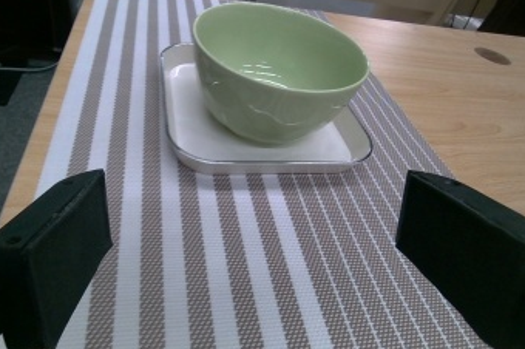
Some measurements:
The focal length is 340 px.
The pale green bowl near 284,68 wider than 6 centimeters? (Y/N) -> Y
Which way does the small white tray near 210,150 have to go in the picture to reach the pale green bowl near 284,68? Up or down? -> up
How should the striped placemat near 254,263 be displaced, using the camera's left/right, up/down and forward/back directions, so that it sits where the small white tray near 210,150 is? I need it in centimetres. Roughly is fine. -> 3 centimeters to the left, 6 centimeters up, 5 centimeters forward
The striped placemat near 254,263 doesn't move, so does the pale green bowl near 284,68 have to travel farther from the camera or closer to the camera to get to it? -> closer
